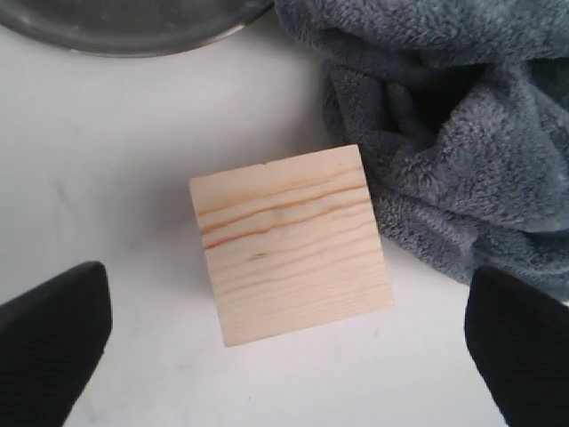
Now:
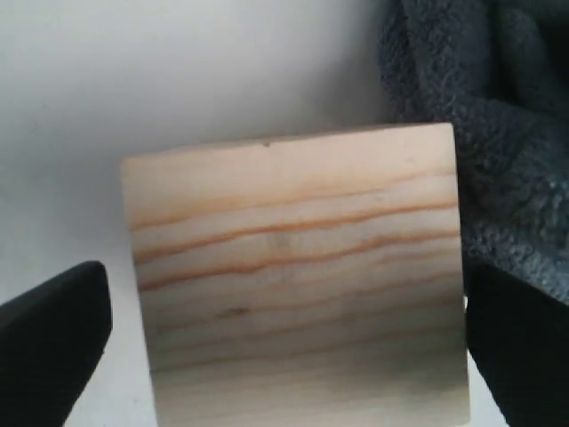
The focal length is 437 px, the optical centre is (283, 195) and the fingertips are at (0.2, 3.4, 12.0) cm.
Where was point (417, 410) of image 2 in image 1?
[365, 298]
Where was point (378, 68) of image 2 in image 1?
[323, 122]
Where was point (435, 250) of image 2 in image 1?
[359, 210]
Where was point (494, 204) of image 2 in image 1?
[388, 179]
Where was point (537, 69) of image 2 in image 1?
[406, 114]
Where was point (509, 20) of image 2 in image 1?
[392, 90]
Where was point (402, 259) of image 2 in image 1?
[343, 216]
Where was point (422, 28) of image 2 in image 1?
[345, 97]
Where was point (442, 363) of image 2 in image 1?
[374, 270]
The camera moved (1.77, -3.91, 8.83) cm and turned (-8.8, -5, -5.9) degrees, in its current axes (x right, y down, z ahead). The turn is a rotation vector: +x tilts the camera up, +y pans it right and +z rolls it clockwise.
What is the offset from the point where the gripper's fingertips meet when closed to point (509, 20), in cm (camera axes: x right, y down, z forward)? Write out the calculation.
Same point in image 1: (392, 90)
Lens distortion: small
Corrected for the turn = (392, 90) rotated by (8.8, 5, 5.9) degrees = (455, 27)
Shift in x = 455 - 509 = -54 px
Pixels from centre = 455 - 283 = 172 px
Depth = (focal length * move right - pixels from centre * move ahead) / shift = (437 * 1.77 - 172 * 8.83) / (-54) = (773.49 - 1518.76) / (-54) = -745.27 / (-54) = 13.8 cm
Right of the camera = (x - centre x) * depth / focal length = (509 - 283) * 13.8 / 437 = 7.1 cm
Down from the camera = (y - centre y) * depth / focal length = (20 - 195) * 13.8 / 437 = -5.5 cm
Offset = (right, down, depth) - fingertips = (7.1, -5.5, 13.8) - (0.2, 3.4, 12.0) = (6.9, -8.9, 1.8) cm
Between the fingers? no
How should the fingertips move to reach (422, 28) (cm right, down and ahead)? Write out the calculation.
Same point in image 1: (345, 97)
Lens distortion: too large to triangulate
Depth: about 13.8 cm
Right of the camera = (x - centre x) * depth / focal length = (422 - 283) * 13.8 / 437 = 4.4 cm
Down from the camera = (y - centre y) * depth / focal length = (28 - 195) * 13.8 / 437 = -5.3 cm
Offset = (right, down, depth) - fingertips = (4.4, -5.3, 13.8) - (0.2, 3.4, 12.0) = (4.2, -8.7, 1.8) cm
Between the fingers? no
